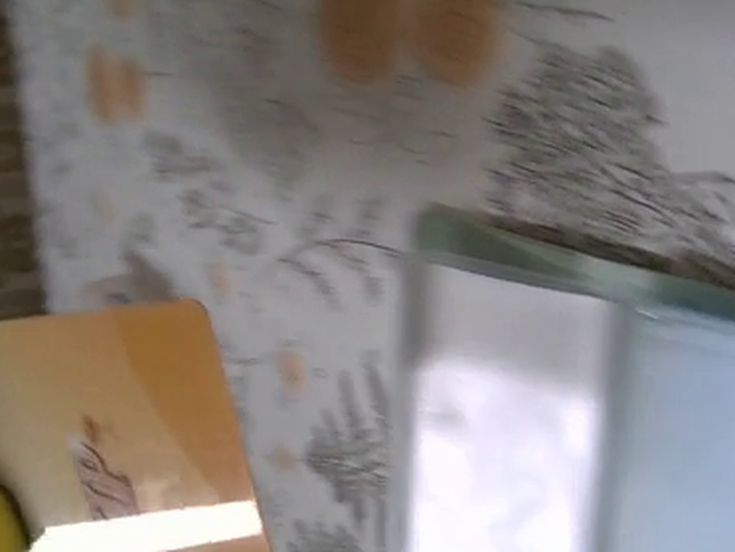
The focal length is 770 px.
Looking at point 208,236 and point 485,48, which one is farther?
point 208,236

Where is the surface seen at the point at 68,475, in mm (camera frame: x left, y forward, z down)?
(50, 131, 34)

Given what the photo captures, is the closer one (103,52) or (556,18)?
(556,18)

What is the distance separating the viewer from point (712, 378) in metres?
0.145

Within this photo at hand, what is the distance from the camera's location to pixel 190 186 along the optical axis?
1.075ft

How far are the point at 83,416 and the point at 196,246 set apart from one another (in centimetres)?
21.4

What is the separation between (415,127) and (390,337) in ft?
0.210

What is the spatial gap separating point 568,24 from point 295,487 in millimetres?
208

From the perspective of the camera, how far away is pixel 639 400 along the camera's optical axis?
16.2 centimetres

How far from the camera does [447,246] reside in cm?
20.6

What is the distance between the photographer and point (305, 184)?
25.7cm

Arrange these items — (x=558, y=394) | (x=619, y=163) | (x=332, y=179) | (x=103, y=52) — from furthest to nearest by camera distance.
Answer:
(x=103, y=52), (x=332, y=179), (x=558, y=394), (x=619, y=163)

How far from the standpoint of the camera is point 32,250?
60.9 centimetres

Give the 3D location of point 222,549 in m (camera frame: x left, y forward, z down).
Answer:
(0.024, 0.127, 0.045)

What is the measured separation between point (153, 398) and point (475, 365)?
0.341ft

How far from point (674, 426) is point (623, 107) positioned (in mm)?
66

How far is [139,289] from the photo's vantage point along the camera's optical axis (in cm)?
39.6

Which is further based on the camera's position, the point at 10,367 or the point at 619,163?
the point at 619,163

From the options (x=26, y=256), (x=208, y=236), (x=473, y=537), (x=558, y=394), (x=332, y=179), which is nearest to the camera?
(x=558, y=394)

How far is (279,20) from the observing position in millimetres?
251

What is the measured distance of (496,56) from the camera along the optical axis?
0.591 ft

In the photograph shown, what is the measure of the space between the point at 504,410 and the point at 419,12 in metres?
0.104

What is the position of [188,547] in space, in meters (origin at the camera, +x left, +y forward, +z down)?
(0.030, 0.128, 0.045)
